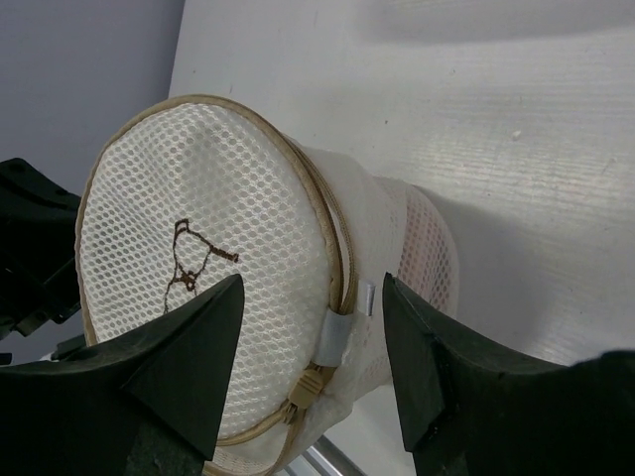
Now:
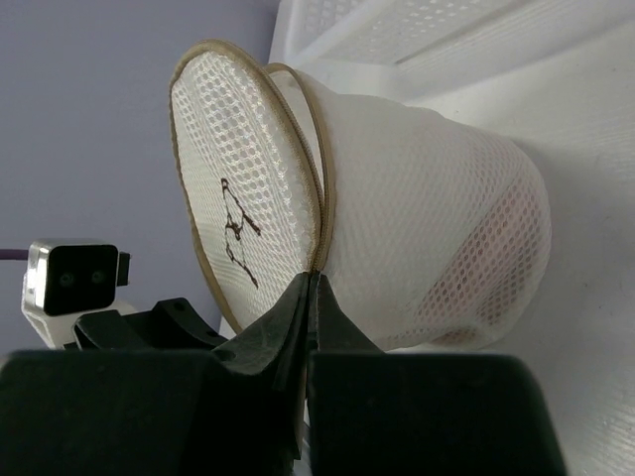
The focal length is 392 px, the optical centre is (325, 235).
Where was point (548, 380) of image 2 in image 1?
hidden
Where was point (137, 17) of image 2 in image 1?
out of view
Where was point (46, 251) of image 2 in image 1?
out of view
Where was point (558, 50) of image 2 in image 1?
[584, 31]
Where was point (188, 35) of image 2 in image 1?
out of view
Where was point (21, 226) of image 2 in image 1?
out of view
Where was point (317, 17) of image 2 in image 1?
out of view
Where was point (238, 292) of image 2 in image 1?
moved
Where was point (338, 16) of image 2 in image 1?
out of view
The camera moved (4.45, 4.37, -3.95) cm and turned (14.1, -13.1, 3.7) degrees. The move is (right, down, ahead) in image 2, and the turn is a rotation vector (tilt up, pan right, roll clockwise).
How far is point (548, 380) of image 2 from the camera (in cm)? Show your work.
In image 1: hidden, so can't triangulate
Depth ~ 21.9 cm
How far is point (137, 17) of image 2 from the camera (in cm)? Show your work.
In image 1: out of view, so can't triangulate
Depth ~ 72.9 cm
